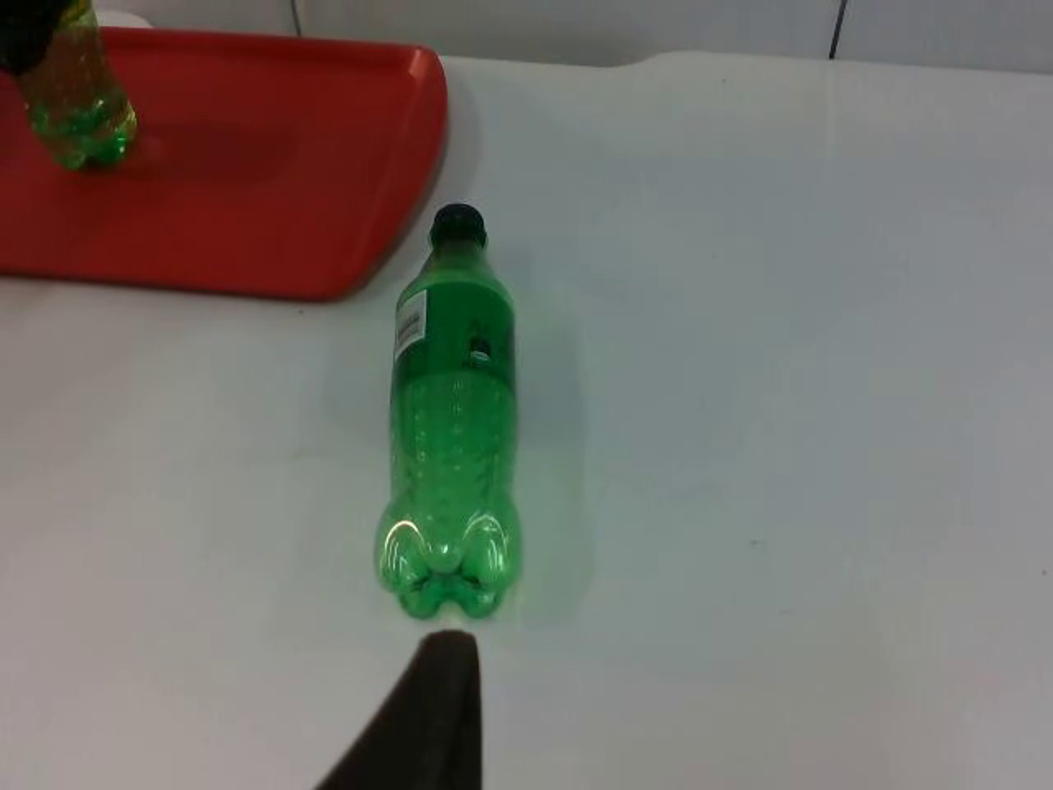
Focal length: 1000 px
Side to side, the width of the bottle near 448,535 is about 57 millimetres.
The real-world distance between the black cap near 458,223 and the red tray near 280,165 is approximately 165 millimetres.
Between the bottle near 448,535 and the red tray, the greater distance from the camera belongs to the red tray.
